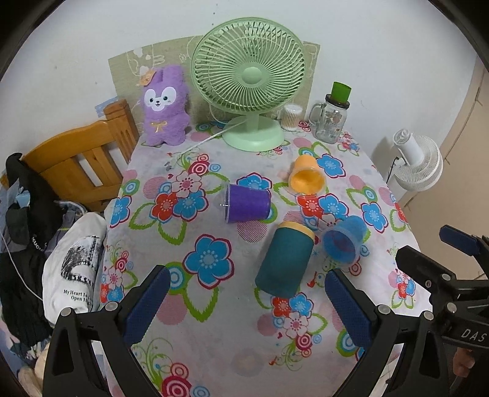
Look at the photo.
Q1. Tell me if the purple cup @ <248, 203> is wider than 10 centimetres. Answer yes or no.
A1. no

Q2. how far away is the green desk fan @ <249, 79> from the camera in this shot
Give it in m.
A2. roughly 0.27 metres

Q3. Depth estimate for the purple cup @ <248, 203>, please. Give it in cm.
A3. roughly 30 centimetres

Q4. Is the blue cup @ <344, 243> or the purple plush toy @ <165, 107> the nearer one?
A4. the blue cup

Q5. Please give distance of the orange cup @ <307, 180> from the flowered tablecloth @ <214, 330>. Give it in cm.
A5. roughly 34 centimetres

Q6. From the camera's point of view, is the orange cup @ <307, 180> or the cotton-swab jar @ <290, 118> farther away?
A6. the cotton-swab jar

